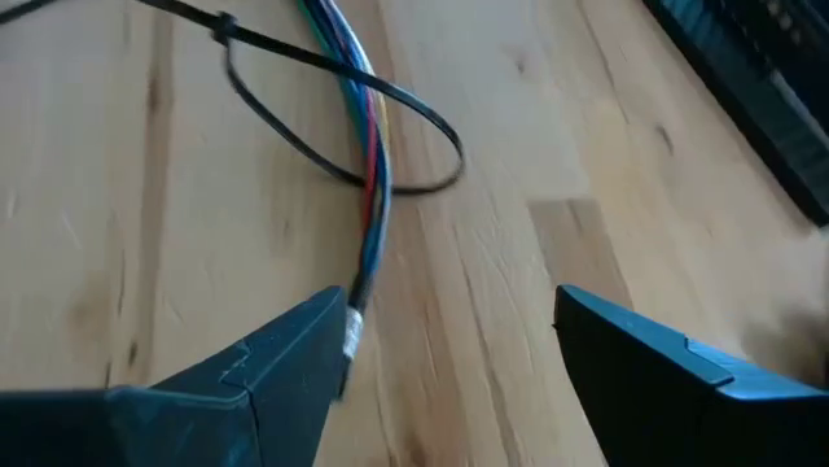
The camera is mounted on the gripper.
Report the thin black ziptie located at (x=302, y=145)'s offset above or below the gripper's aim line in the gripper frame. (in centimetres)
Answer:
Up by 2.5 centimeters.
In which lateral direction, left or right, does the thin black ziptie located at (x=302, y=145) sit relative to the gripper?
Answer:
Left.
